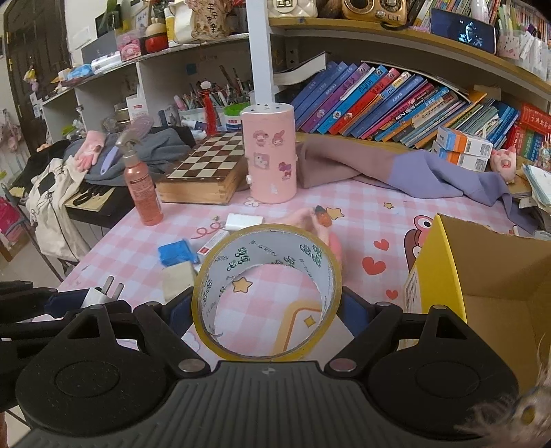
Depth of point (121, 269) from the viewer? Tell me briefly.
353 mm.

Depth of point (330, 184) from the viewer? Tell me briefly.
496 mm.

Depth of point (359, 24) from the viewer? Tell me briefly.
359 mm.

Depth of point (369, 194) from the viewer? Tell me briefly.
467 mm.

